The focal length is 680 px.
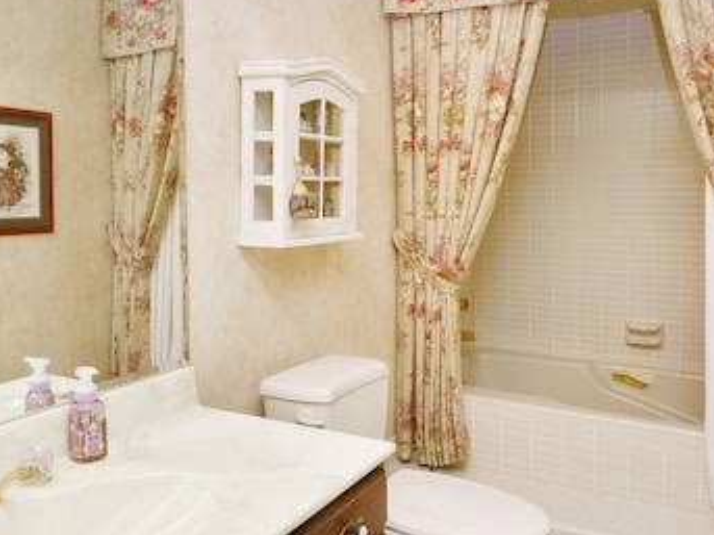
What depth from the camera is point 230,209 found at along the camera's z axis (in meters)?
1.77

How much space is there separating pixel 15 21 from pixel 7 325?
21.6 inches

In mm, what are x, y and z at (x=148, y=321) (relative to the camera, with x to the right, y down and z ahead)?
(-462, 117, 1516)

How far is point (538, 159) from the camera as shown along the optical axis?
3352 millimetres

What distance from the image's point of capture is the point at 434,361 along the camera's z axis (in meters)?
2.57

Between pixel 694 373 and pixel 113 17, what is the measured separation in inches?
110

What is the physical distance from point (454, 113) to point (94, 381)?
159 centimetres

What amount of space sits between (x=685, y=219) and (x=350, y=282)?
166 centimetres

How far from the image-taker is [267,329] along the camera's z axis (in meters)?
1.94

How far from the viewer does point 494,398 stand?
261 cm

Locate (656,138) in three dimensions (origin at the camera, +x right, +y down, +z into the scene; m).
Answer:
(1.35, -0.59, 3.08)

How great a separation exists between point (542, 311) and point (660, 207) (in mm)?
735

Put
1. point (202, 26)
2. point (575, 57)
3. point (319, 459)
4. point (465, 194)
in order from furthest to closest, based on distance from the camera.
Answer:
point (575, 57) → point (465, 194) → point (202, 26) → point (319, 459)

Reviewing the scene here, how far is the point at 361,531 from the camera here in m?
1.29

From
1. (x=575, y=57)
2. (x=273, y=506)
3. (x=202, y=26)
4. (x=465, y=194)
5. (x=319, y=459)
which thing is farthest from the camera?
(x=575, y=57)

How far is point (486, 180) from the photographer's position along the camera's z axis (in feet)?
8.00

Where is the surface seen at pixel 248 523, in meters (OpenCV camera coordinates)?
(-0.16, 0.38, 1.06)

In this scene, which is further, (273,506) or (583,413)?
(583,413)

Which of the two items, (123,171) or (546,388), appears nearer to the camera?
(123,171)

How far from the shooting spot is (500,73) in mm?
2357

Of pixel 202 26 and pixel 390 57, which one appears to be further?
pixel 390 57

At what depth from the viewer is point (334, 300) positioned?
2266 mm

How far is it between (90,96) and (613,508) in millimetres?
2136
